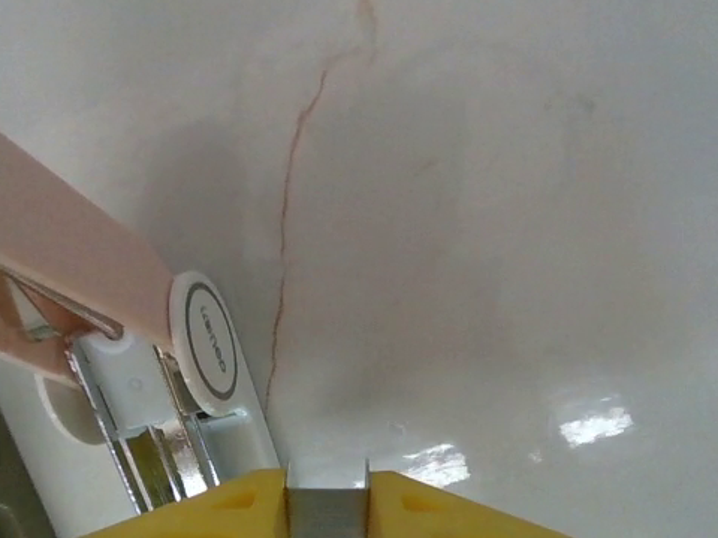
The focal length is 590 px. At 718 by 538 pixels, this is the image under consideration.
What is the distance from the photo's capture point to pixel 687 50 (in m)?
0.102

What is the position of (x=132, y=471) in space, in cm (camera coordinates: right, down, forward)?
(-4.0, 3.6, 10.0)

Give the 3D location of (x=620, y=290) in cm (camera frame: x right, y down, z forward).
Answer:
(4.7, 0.4, 11.0)

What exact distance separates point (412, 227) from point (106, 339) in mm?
56

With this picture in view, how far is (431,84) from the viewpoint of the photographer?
10.4 cm

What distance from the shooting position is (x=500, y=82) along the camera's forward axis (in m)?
0.104

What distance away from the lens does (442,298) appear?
11.1cm

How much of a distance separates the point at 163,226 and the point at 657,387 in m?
0.098

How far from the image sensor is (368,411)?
0.116 m

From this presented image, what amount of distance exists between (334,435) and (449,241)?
0.045 metres

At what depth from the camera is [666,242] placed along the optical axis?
0.354ft

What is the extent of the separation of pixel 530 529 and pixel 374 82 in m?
0.075

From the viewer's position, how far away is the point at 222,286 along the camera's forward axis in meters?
0.112

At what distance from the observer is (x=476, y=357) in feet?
0.372

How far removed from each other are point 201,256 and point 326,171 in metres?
0.029

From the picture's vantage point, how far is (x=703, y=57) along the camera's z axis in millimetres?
102

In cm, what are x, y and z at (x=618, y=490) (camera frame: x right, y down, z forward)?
(5.1, 4.4, 11.7)

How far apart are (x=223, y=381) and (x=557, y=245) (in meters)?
0.064
